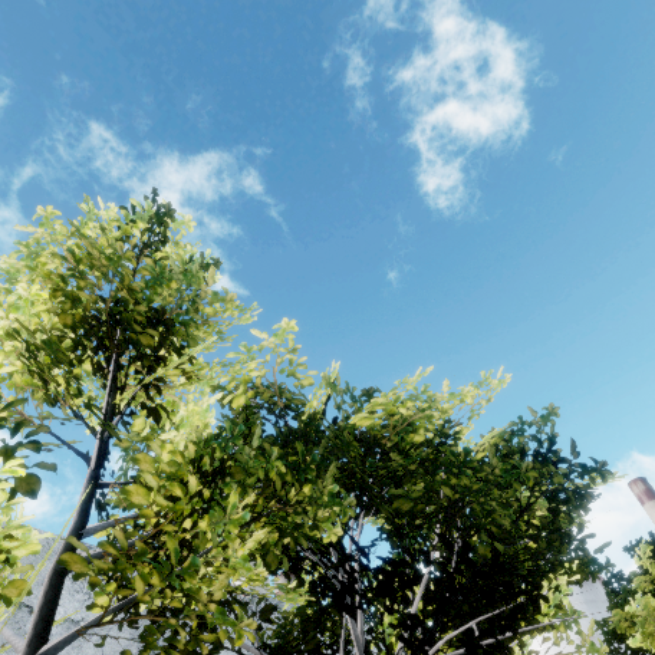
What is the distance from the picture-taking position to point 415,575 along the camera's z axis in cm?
616

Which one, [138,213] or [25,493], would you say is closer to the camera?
[25,493]

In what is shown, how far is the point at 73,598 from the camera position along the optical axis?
365 inches

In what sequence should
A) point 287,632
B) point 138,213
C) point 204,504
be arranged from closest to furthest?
point 204,504
point 138,213
point 287,632

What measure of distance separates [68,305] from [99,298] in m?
0.36

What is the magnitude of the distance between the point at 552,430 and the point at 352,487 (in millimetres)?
3671

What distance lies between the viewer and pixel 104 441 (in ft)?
16.9

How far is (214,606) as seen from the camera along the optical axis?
3296 mm

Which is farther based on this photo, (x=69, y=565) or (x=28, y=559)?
(x=28, y=559)

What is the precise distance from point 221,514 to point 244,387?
261 centimetres

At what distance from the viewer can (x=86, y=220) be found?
21.8 feet

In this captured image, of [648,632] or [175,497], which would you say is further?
[648,632]

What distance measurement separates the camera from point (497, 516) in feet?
21.5

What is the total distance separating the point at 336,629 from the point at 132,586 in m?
6.09

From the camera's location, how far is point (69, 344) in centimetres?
522

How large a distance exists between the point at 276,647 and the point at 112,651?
4.37 metres

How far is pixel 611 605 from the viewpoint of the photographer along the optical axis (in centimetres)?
2001

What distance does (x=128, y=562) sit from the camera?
4165 mm

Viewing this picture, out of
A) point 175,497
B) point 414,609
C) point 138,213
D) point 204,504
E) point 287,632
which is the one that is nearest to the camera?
point 204,504

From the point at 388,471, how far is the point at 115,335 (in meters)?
4.40

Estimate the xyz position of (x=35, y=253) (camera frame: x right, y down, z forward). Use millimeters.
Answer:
(-3928, -919, 6336)

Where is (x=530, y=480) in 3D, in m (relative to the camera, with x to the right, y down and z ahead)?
(2.70, 2.09, 5.90)

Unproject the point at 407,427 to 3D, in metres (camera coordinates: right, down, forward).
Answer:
(1.24, 1.63, 7.04)
